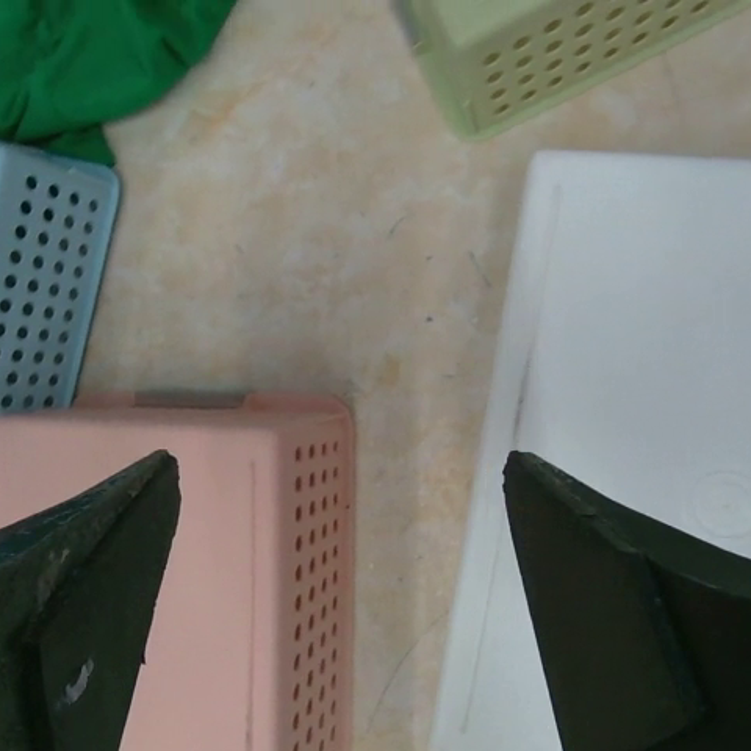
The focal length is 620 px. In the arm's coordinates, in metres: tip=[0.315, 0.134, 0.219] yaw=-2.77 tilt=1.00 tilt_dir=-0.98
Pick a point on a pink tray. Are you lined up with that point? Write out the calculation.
Pink tray: pixel (252, 637)
Where the gripper would land if lowered vertically: (466, 449)
Offset right in the picture ~ -0.089 m
Offset up in the picture ~ -0.089 m
Picture right, in the arm's axes = (cos(yaw), sin(yaw)) = (cos(-2.77), sin(-2.77)) = (-0.932, -0.363)
Picture up, in the arm's axes = (-sin(yaw), cos(yaw)) = (0.363, -0.932)
Move = offset right * picture right + offset up * picture up = -0.089 * (-0.932, -0.363) + (-0.089) * (0.363, -0.932) = (0.051, 0.115) m
New position = tip + move = (0.315, 0.134) + (0.051, 0.115) = (0.366, 0.249) m
Length of the move = sqrt(0.051**2 + 0.115**2) = 0.126 m
Lined up (within 0.02 m)? 0.126 >= 0.02, so no
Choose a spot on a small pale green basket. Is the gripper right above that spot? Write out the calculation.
Small pale green basket: pixel (503, 61)
Where the gripper would land if lowered vertically: (466, 449)
Offset right in the picture ~ 0.029 m
Offset up in the picture ~ 0.182 m
Picture right, in the arm's axes = (cos(yaw), sin(yaw)) = (cos(-2.77), sin(-2.77)) = (-0.932, -0.363)
Picture up, in the arm's axes = (-sin(yaw), cos(yaw)) = (0.363, -0.932)
Move = offset right * picture right + offset up * picture up = 0.029 * (-0.932, -0.363) + 0.182 * (0.363, -0.932) = (0.039, -0.180) m
New position = tip + move = (0.315, 0.134) + (0.039, -0.180) = (0.354, -0.046) m
Length of the move = sqrt(0.039**2 + (-0.180)**2) = 0.184 m
Lined up (within 0.02 m)? 0.184 >= 0.02, so no
